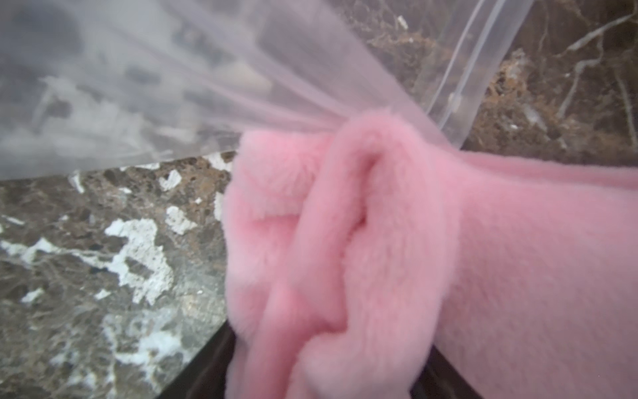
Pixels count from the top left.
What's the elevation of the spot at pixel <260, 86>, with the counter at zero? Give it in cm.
0.0 centimetres.
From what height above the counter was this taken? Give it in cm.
10.3 centimetres.
